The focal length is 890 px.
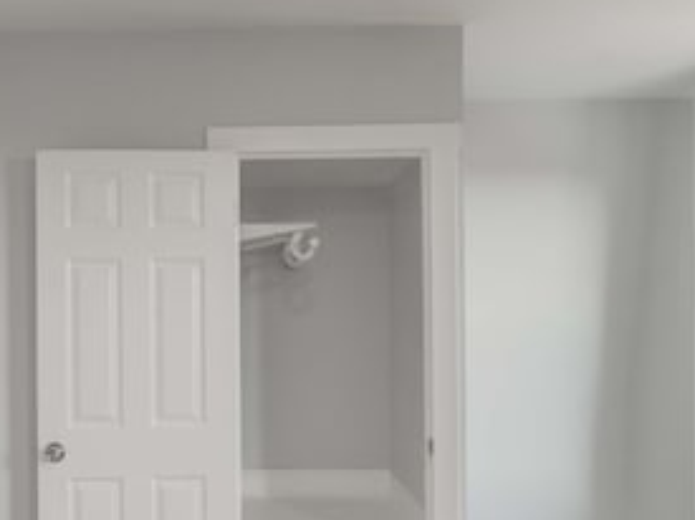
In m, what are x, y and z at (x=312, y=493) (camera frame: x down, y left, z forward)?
(1.21, 0.19, 4.50)

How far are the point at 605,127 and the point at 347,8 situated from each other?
81.5 inches

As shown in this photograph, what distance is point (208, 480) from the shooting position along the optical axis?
3.18m

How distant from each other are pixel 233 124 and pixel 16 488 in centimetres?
161

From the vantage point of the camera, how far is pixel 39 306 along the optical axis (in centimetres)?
314

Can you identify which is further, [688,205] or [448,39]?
[688,205]

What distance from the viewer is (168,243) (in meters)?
3.22

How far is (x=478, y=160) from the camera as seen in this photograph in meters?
4.77

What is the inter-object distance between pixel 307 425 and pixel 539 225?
5.22 feet

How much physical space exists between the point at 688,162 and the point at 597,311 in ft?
2.93

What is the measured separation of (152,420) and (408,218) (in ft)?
5.02

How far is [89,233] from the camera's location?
3.17 meters

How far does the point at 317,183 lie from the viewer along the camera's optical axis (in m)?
4.47

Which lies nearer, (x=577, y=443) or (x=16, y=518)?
(x=16, y=518)

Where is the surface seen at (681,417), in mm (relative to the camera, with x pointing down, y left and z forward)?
(829, -1708, 4749)

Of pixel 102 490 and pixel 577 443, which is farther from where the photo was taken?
pixel 577 443

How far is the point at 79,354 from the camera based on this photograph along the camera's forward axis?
315cm

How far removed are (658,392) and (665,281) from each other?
575mm

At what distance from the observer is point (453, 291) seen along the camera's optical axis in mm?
3391

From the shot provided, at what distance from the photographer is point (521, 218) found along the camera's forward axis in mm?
4781

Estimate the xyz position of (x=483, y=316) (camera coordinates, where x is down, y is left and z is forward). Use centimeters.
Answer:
(31, -70, 473)
